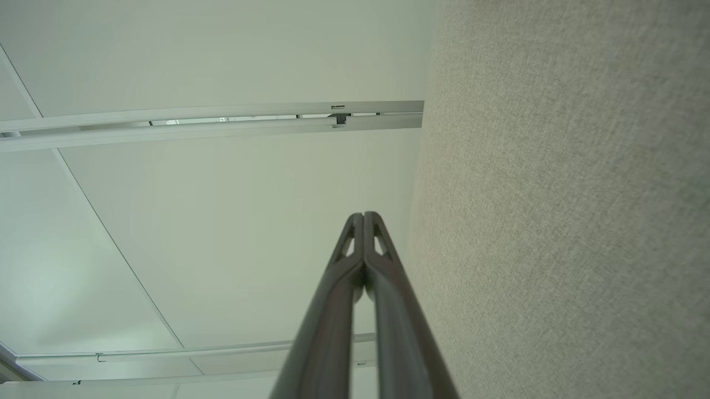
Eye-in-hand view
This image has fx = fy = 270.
Prompt: Quick one: depth of the point at (330,140) (m)? Tell me briefly.
Response: Its depth is about 0.687 m.

Prompt: Quick one: depth of the point at (337,127) (m)? Tell me briefly.
Response: Its depth is about 0.672 m.

Prompt: Quick one: depth of the point at (387,97) (m)? Tell me briefly.
Response: Its depth is about 0.655 m.

Prompt: Quick one: depth of the point at (241,370) (m)? Tell me briefly.
Response: Its depth is about 1.142 m.

Prompt: Quick one: depth of the point at (77,200) (m)? Tell me briefly.
Response: Its depth is about 0.674 m.

Prompt: Quick one: depth of the point at (583,238) (m)? Tell me briefly.
Response: Its depth is about 0.138 m.

